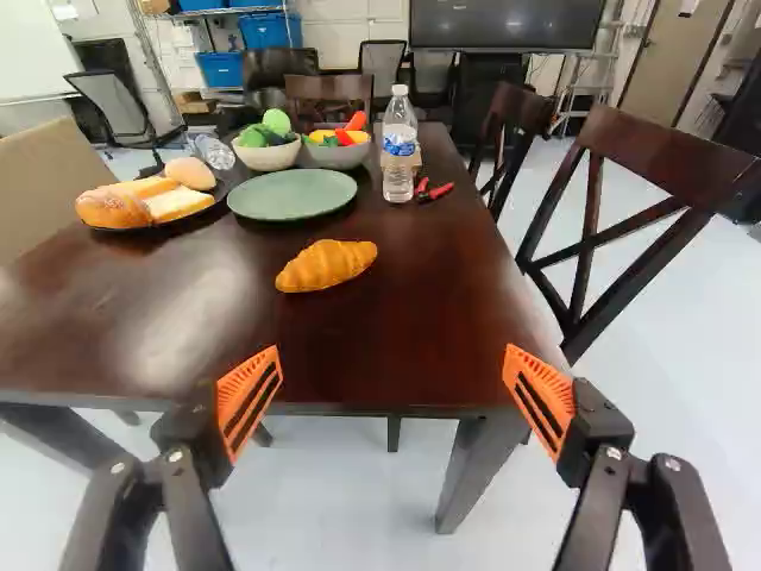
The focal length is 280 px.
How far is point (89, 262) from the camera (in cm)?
41.0
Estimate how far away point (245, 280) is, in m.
0.379
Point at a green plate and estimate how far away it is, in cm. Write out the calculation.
Location: (302, 193)
Opposite edges: (227, 204), (356, 186)
Size in the image = sqrt((356 - 227)^2 + (204 - 186)^2) = 130 px
Actual size ≈ 24.7 cm
Depth = focal length * actual size / size in the image = 280 * 24.7 / 130 = 53.2 cm
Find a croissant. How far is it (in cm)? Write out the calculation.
Location: (328, 262)
Opposite edges: (275, 282), (374, 245)
Size in the image = sqrt((374 - 275)^2 + (282 - 245)^2) = 106 px
Actual size ≈ 13.9 cm
Depth = focal length * actual size / size in the image = 280 * 13.9 / 106 = 36.7 cm
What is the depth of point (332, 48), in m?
3.054
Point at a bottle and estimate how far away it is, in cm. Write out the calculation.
Location: (400, 124)
Opposite edges: (383, 143), (415, 143)
Size in the image = 415 - 383 = 32 px
Actual size ≈ 5.7 cm
Depth = focal length * actual size / size in the image = 280 * 5.7 / 32 = 49.9 cm
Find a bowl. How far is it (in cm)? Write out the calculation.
Location: (268, 159)
Opposite edges: (235, 154), (296, 155)
Size in the image = sqrt((296 - 235)^2 + (155 - 154)^2) = 61 px
Actual size ≈ 13.5 cm
Depth = focal length * actual size / size in the image = 280 * 13.5 / 61 = 62.0 cm
